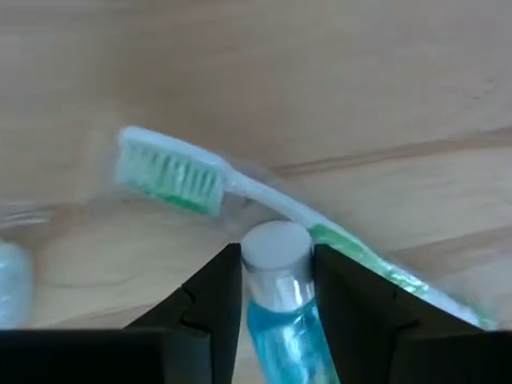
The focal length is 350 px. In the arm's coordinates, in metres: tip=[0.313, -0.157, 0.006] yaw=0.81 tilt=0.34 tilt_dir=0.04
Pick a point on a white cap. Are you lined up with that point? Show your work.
White cap: pixel (276, 246)
Spot straight below the gripper: (275, 255)
Error right in the image: about -0.001 m
Error up in the image: about 0.007 m
Image right, in the arm's axes = (cos(yaw), sin(yaw)) = (cos(0.81), sin(0.81)) = (0.689, 0.724)
Image up, in the arm's axes = (-sin(yaw), cos(yaw)) = (-0.724, 0.689)
Move = error right * image right + error up * image up = -0.001 * (0.689, 0.724) + 0.007 * (-0.724, 0.689) = (-0.006, 0.004) m
New position = tip + move = (0.313, -0.157) + (-0.006, 0.004) = (0.307, -0.153) m
Length of the move = sqrt((-0.006)^2 + 0.004^2) = 0.007 m
Lined up (within 0.02 m)? 0.007 < 0.02, so yes
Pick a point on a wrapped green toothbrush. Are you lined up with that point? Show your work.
Wrapped green toothbrush: pixel (221, 185)
Spot straight below the gripper: (275, 255)
Error right in the image: about -0.015 m
Error up in the image: about 0.023 m
Image right, in the arm's axes = (cos(yaw), sin(yaw)) = (cos(0.81), sin(0.81)) = (0.689, 0.724)
Image up, in the arm's axes = (-sin(yaw), cos(yaw)) = (-0.724, 0.689)
Move = error right * image right + error up * image up = -0.015 * (0.689, 0.724) + 0.023 * (-0.724, 0.689) = (-0.027, 0.005) m
New position = tip + move = (0.313, -0.157) + (-0.027, 0.005) = (0.286, -0.152) m
Length of the move = sqrt((-0.027)^2 + 0.005^2) = 0.027 m
Lined up (within 0.02 m)? 0.027 >= 0.02, so no
